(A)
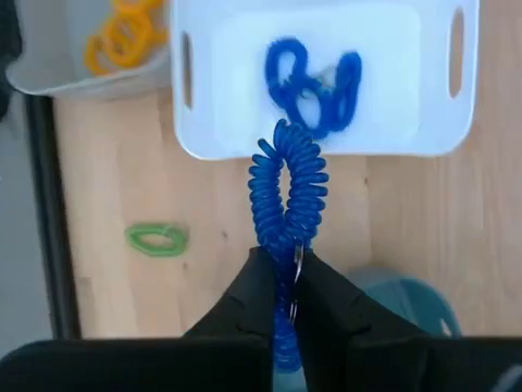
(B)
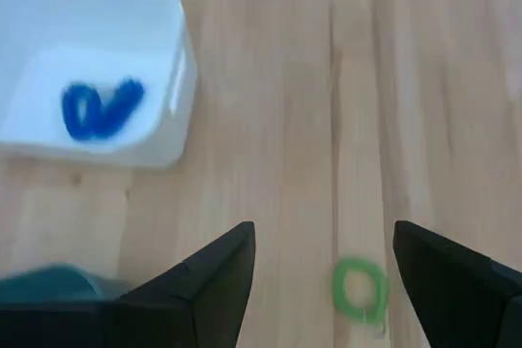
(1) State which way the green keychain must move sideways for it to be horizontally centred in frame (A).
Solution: Right.
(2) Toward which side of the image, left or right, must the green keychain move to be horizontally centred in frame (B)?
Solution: Left.
